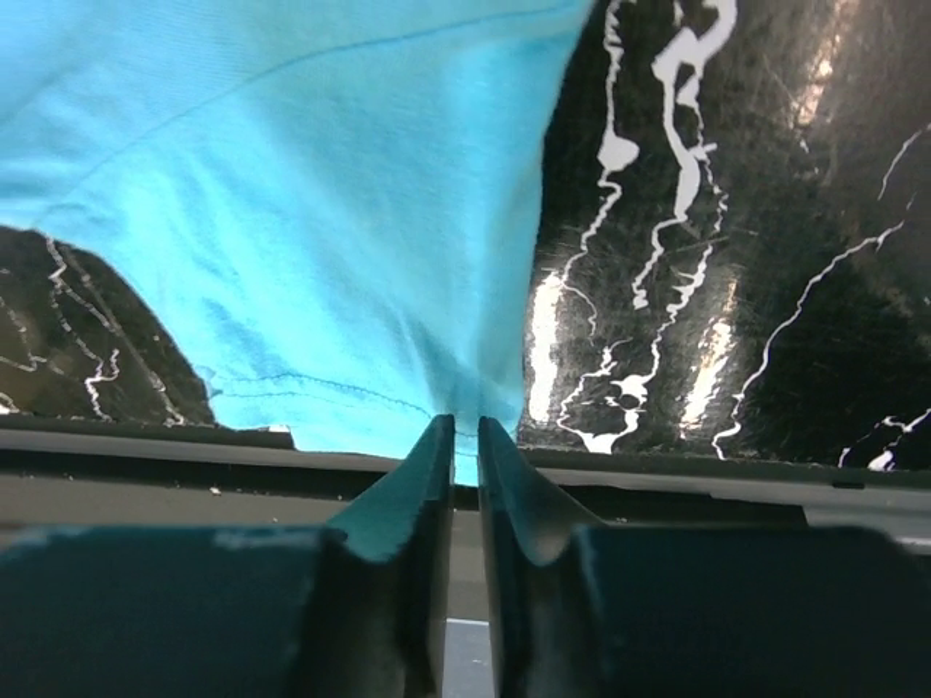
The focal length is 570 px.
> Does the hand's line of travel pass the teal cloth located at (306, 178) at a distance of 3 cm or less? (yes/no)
No.
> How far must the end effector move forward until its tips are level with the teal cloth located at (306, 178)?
About 1.8 cm.
